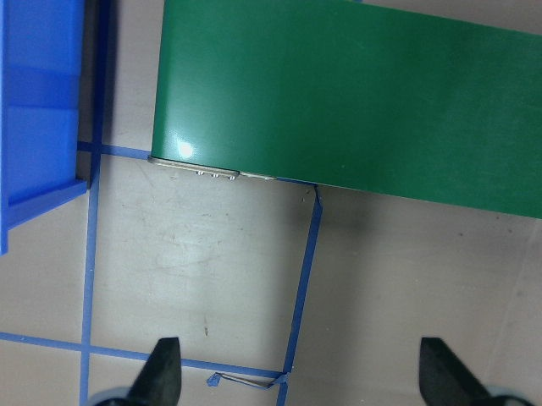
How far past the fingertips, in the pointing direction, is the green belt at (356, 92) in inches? approx. 7.1 inches
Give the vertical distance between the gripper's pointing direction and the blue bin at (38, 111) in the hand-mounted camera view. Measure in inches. up by 4.6 inches
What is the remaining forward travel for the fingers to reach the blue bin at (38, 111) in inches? approx. 7.0 inches
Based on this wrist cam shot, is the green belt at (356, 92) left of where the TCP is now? no
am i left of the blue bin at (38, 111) no
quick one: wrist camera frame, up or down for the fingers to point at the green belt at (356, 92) up
